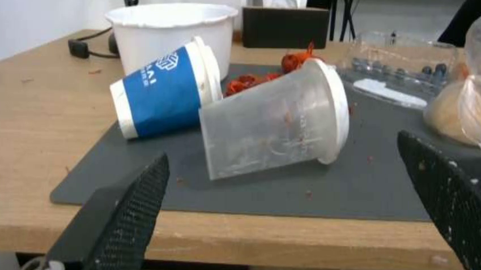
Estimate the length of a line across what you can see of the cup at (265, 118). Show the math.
True size: about 14.5 cm
Endpoints: (202, 129), (347, 106)
Size in the image = sqrt((347 - 202)^2 + (129 - 106)^2) = 147 px
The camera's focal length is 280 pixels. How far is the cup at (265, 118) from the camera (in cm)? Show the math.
Distance = focal length * true size / size in the image = 280 * 14.5 / 147 = 27.6 cm
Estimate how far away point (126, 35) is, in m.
0.423
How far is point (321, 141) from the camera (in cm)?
28.1
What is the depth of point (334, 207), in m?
0.265
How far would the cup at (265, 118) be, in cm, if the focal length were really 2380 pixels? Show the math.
Distance = focal length * true size / size in the image = 2380 * 14.5 / 147 = 234.8 cm
